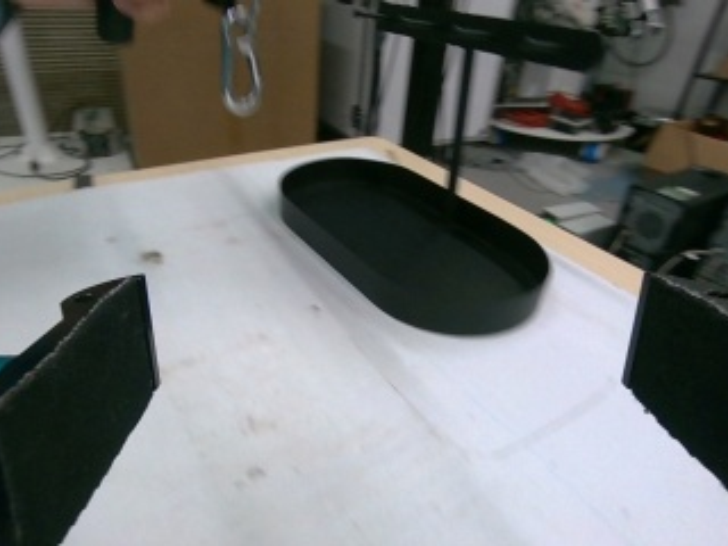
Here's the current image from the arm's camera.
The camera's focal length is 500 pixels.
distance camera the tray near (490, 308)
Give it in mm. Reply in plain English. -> The camera is separated from the tray near (490, 308) by 346 mm.
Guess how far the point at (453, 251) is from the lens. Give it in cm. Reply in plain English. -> Along the camera's viewing axis, the point at (453, 251) is 46.1 cm out.
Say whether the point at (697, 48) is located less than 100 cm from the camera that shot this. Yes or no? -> No
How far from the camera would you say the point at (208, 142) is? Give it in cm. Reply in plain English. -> The z-distance from the camera to the point at (208, 142) is 193.7 cm.
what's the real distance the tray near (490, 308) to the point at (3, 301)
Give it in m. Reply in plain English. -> The Euclidean distance from the tray near (490, 308) to the point at (3, 301) measures 0.355 m.
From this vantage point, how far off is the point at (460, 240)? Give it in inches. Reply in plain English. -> The depth of the point at (460, 240) is 18.9 in.
